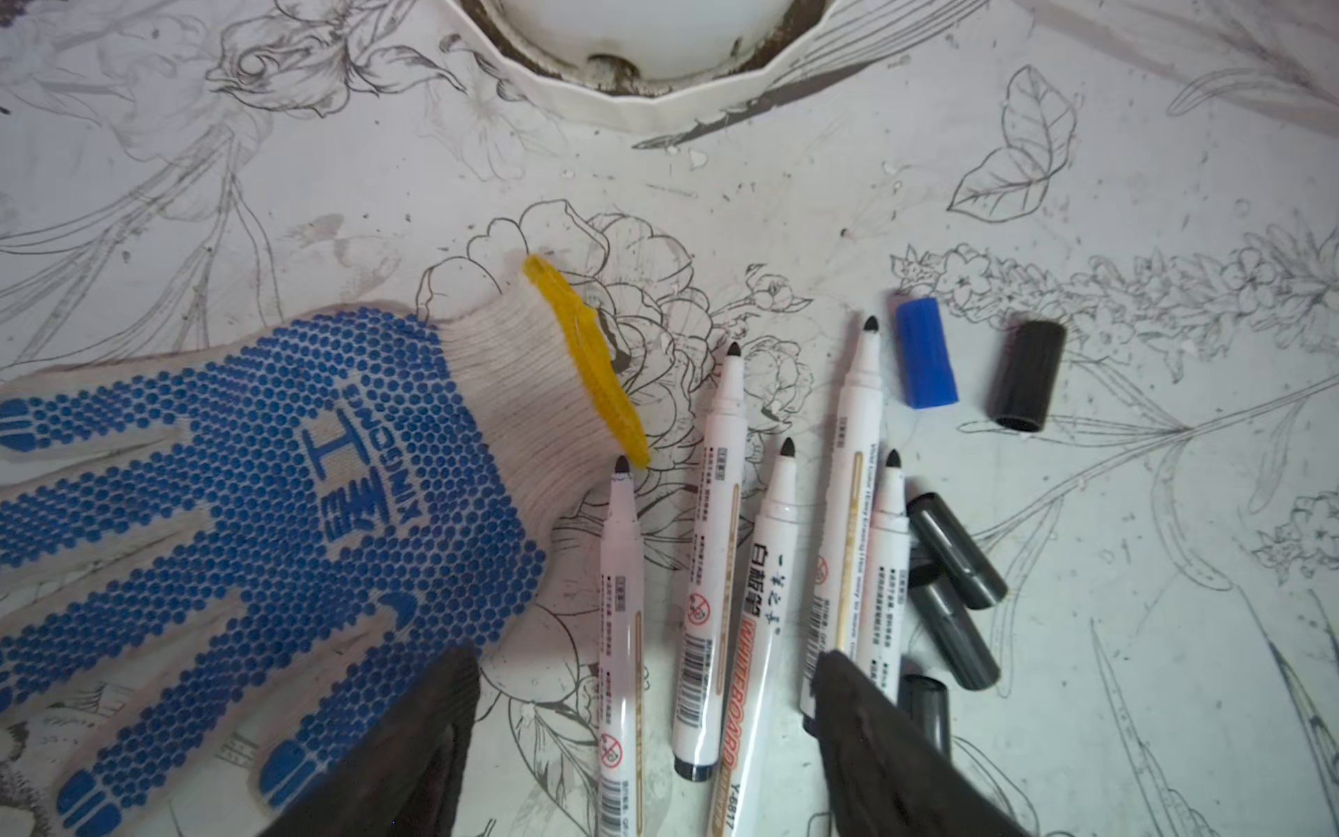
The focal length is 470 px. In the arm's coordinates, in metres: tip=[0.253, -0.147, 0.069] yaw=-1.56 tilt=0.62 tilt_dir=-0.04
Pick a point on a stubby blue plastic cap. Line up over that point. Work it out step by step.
Stubby blue plastic cap: at (932, 390)
Spot straight below the gripper: (633, 616)
Offset right in the image ≈ 0.100 m
Offset up in the image ≈ 0.065 m
Image right, in the arm's axes = (cos(yaw), sin(yaw)) = (cos(-1.56), sin(-1.56)) = (0.011, -1.000)
Image up, in the arm's axes = (-sin(yaw), cos(yaw)) = (1.000, 0.011)
Move = offset right × image right + offset up × image up = 0.100 × (0.011, -1.000) + 0.065 × (1.000, 0.011) = (0.066, -0.099) m
New position = tip + move = (0.253, -0.147) + (0.066, -0.099) = (0.319, -0.246) m
Length of the move = √(0.066² + (-0.099)²) = 0.119 m
Lined up before the move (within 0.02 m)? 0.119 ≥ 0.02, so no
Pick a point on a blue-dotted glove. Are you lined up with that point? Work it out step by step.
Blue-dotted glove: at (304, 518)
Spot straight below the gripper: (633, 616)
Offset right in the image ≈ -0.104 m
Offset up in the image ≈ 0.027 m
Image right, in the arm's axes = (cos(yaw), sin(yaw)) = (cos(-1.56), sin(-1.56)) = (0.011, -1.000)
Image up, in the arm's axes = (-sin(yaw), cos(yaw)) = (1.000, 0.011)
Move = offset right × image right + offset up × image up = -0.104 × (0.011, -1.000) + 0.027 × (1.000, 0.011) = (0.026, 0.104) m
New position = tip + move = (0.253, -0.147) + (0.026, 0.104) = (0.279, -0.043) m
Length of the move = √(0.026² + 0.104²) = 0.107 m
Lined up (within 0.02 m)? 0.107 ≥ 0.02, so no
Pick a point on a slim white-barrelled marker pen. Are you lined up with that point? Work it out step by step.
Slim white-barrelled marker pen: at (621, 538)
Spot straight below the gripper: (633, 616)
Offset right in the image ≈ -0.004 m
Offset up in the image ≈ 0.022 m
Image right, in the arm's axes = (cos(yaw), sin(yaw)) = (cos(-1.56), sin(-1.56)) = (0.011, -1.000)
Image up, in the arm's axes = (-sin(yaw), cos(yaw)) = (1.000, 0.011)
Move = offset right × image right + offset up × image up = -0.004 × (0.011, -1.000) + 0.022 × (1.000, 0.011) = (0.022, 0.004) m
New position = tip + move = (0.253, -0.147) + (0.022, 0.004) = (0.275, -0.143) m
Length of the move = √(0.022² + 0.004²) = 0.022 m
Lined up (within 0.02 m)? 0.022 ≥ 0.02, so no
